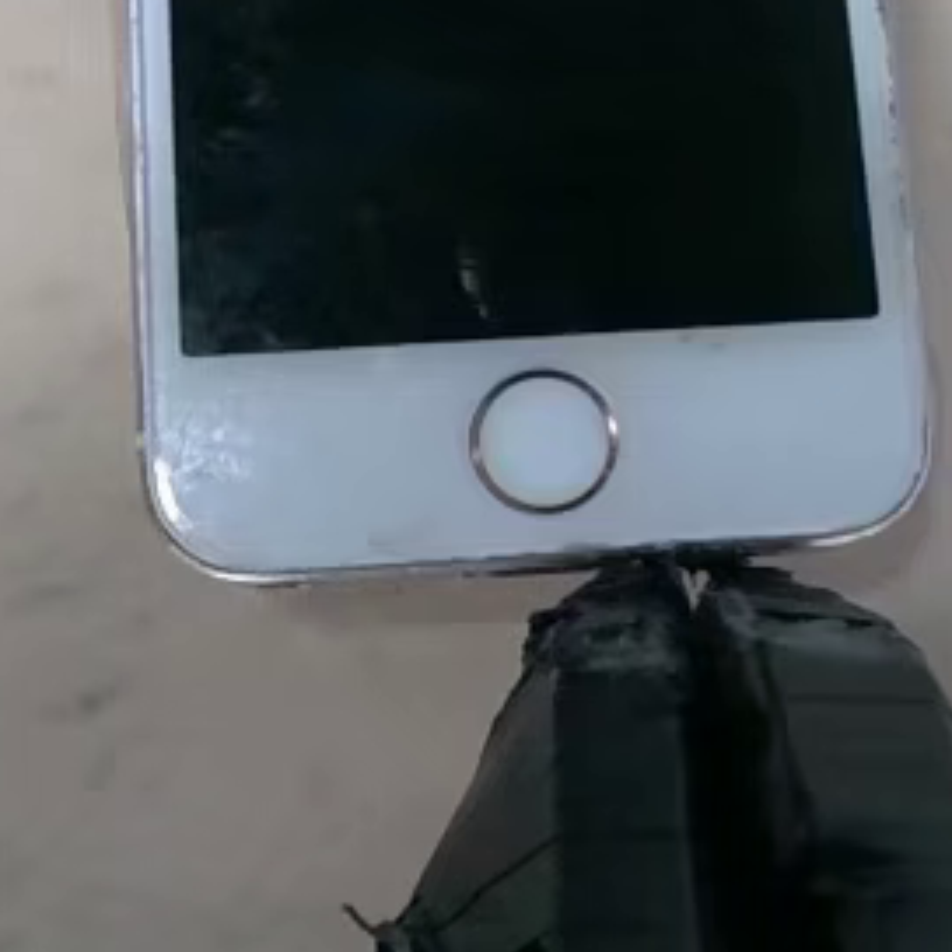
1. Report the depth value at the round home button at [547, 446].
9.9 cm
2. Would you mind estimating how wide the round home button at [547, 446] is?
1.0 cm
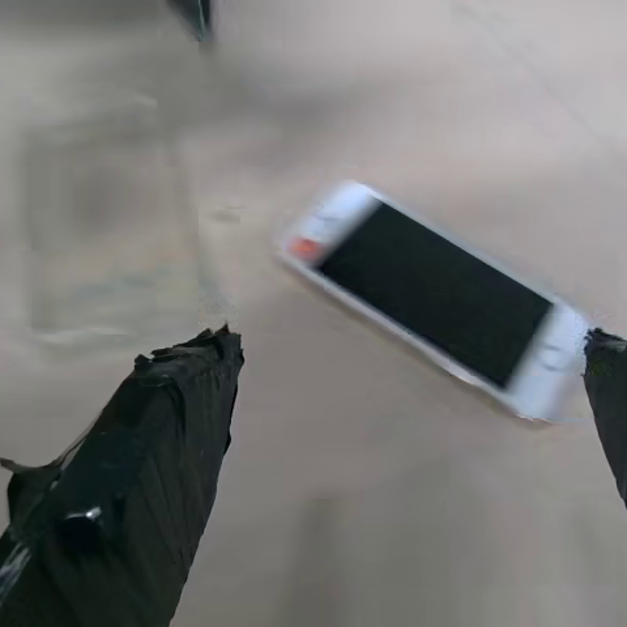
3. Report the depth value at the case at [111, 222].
20.1 cm
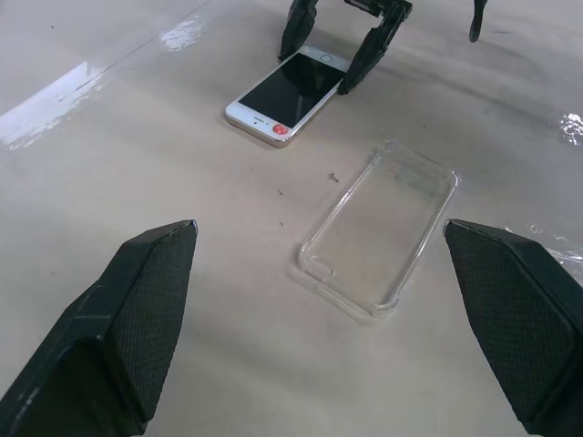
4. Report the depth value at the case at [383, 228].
22.2 cm
